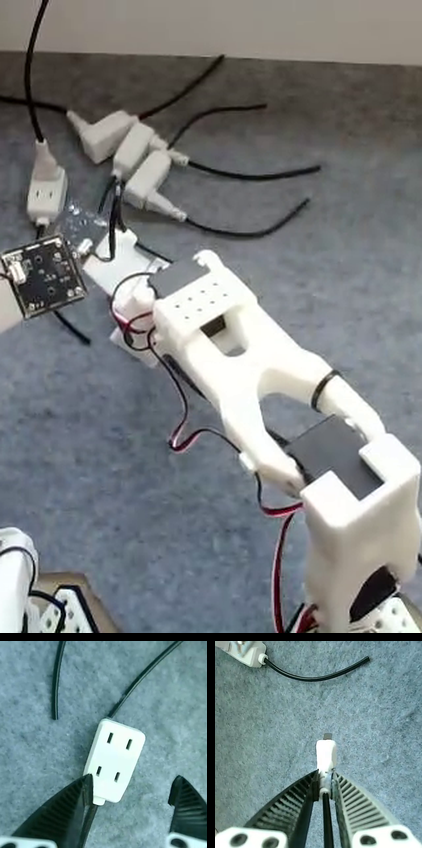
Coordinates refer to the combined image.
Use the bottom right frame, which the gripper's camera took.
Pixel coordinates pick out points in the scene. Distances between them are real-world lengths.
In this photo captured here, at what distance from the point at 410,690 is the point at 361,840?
0.499 feet

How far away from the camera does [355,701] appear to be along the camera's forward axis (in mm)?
201

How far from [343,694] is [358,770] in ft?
0.288

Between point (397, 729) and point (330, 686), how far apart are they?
3.26 inches

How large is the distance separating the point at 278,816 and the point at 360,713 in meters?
0.146

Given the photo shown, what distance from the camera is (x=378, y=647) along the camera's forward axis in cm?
17.8

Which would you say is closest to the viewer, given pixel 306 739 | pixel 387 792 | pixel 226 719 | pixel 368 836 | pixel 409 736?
pixel 368 836

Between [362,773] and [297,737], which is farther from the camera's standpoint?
[297,737]

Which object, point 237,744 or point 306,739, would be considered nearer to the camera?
point 306,739

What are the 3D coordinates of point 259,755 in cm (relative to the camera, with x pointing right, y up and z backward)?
(-8.4, -1.6, -28.7)

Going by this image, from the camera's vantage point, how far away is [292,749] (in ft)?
0.844

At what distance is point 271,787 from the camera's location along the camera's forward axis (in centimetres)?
29.4

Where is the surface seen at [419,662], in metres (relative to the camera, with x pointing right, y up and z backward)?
(0.088, 0.072, -0.167)

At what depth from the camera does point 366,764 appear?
0.710ft

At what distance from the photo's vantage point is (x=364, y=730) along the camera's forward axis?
206mm

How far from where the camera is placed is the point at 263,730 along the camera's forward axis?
270mm

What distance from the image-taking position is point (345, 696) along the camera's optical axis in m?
0.204
